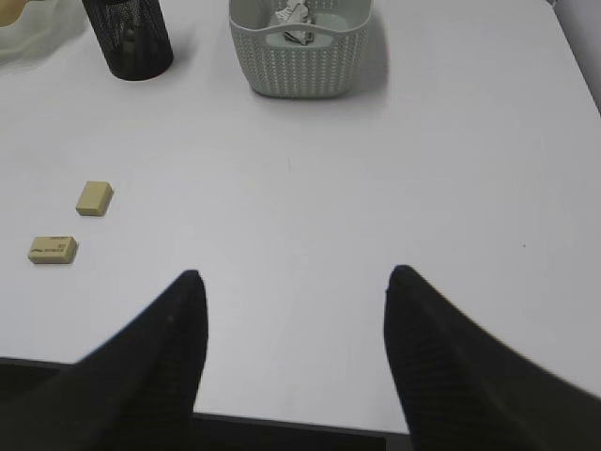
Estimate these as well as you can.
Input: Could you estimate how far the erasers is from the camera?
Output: approximately 386 mm
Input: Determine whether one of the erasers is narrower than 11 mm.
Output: no
